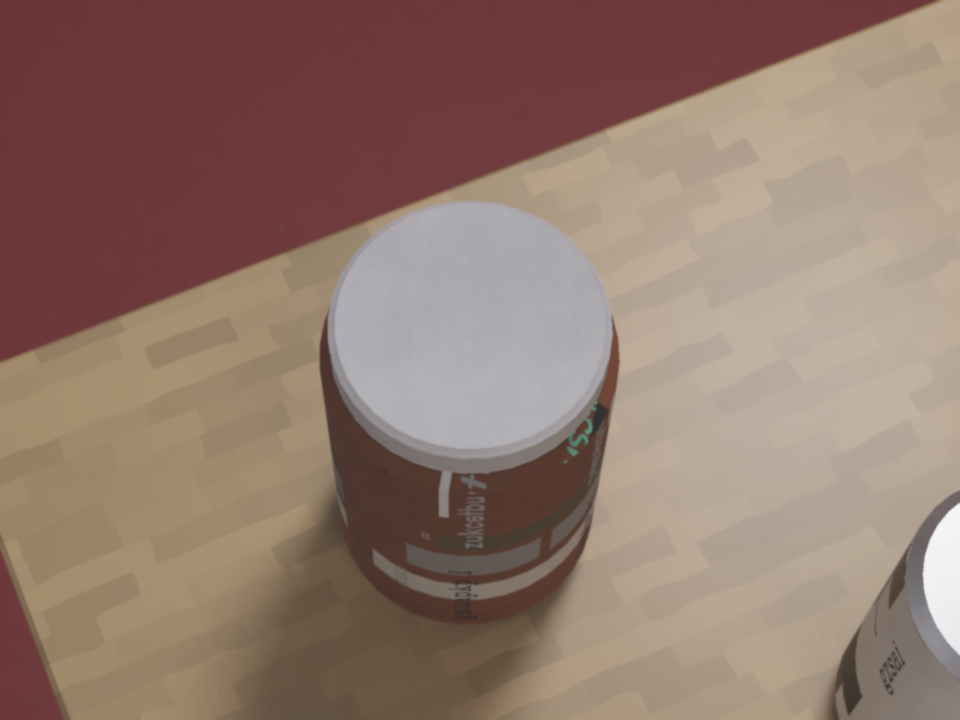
Q: Estimate the real-world distance between the jar at 468,408 and the point at 452,196.
A: 20.6 centimetres.
Q: Pick the nearer of the point at 452,196 and the point at 511,84.
A: The point at 452,196.
Q: The point at 580,547 or the jar at 468,408, farther from camera?
A: The point at 580,547.
